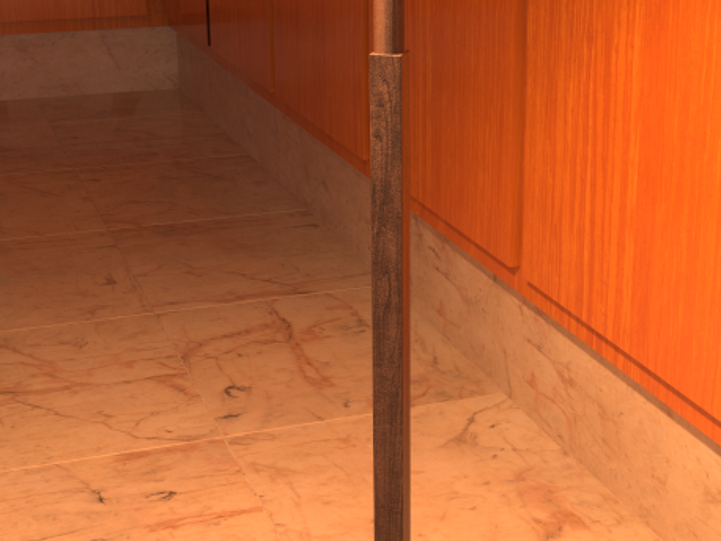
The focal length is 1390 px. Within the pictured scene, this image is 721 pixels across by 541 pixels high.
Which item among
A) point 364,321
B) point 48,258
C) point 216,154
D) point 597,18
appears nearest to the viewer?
point 597,18

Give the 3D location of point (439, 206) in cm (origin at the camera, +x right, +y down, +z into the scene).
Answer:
(15, -12, 268)

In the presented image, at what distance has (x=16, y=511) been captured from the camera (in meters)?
2.21

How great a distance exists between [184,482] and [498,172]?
0.74 metres

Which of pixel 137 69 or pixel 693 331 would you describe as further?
pixel 137 69

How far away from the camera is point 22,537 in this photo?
214 centimetres

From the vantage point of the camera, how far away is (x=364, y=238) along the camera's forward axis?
3.34m

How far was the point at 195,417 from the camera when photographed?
99.7 inches

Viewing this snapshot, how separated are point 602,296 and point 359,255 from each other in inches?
54.1

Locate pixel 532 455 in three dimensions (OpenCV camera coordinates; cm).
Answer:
(29, 31, 236)

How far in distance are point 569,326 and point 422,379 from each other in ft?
1.65

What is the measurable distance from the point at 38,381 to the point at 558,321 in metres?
1.03

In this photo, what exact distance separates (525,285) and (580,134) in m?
0.39

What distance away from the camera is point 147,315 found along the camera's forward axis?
3.03 metres

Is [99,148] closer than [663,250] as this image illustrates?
No

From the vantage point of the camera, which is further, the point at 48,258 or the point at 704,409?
the point at 48,258

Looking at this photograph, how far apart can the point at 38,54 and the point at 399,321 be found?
408 centimetres

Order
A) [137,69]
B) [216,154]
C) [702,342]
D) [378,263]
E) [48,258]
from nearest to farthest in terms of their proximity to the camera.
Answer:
1. [378,263]
2. [702,342]
3. [48,258]
4. [216,154]
5. [137,69]

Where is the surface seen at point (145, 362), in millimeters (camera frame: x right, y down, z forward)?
(-421, 181, 2780)

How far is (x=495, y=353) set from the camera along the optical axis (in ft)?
8.65

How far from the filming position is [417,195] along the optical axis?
2.79 m

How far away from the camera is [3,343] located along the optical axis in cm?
289

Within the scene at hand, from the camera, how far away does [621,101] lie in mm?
1944
